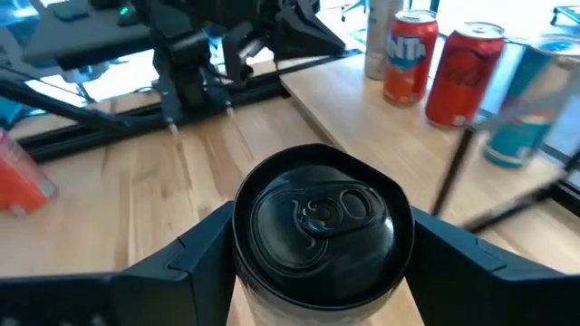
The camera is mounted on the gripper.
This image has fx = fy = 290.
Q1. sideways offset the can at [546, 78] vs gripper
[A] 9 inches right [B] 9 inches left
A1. A

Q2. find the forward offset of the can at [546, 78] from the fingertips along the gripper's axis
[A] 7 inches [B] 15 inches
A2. A

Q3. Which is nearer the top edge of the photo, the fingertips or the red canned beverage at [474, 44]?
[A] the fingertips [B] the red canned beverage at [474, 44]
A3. B

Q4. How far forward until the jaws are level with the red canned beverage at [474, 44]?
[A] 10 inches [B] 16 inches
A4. A

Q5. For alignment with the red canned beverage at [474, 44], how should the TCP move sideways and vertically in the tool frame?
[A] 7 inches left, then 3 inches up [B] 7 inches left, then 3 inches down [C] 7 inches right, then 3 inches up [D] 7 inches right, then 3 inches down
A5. C

